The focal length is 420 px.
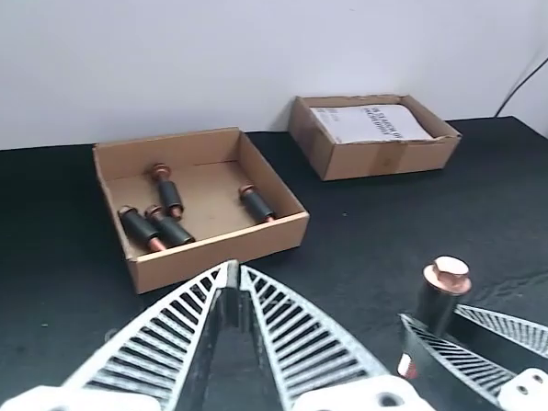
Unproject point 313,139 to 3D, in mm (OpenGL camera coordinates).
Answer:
(45, 74, -466)

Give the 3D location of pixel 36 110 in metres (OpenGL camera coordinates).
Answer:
(-0.232, 0.092, -0.405)

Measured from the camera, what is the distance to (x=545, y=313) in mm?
380

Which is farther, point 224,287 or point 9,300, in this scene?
point 9,300

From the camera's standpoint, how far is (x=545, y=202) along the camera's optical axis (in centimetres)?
53.2

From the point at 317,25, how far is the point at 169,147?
0.211 m

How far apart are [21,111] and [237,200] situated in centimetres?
22.4

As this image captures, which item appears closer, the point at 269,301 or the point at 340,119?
the point at 269,301

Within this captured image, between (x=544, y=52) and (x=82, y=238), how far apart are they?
0.689m

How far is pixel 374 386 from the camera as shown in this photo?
0.078m

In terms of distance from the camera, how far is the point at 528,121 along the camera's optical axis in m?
0.737

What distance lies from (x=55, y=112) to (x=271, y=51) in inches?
9.15

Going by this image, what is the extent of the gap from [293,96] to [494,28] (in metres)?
0.294

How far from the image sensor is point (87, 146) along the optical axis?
1.430 ft

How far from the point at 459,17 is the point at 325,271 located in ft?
1.257

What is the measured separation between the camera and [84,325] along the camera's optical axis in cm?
28.8

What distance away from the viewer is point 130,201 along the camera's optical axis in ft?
1.270

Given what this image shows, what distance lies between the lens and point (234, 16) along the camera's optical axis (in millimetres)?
419

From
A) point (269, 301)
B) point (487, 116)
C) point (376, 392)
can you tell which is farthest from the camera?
point (487, 116)

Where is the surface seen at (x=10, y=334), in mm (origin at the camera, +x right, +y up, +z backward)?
(-172, -84, -271)

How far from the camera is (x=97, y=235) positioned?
34.9 cm

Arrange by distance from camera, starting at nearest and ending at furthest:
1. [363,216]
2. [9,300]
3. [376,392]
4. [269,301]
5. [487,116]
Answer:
[376,392] → [269,301] → [9,300] → [363,216] → [487,116]

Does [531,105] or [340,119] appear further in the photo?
[531,105]
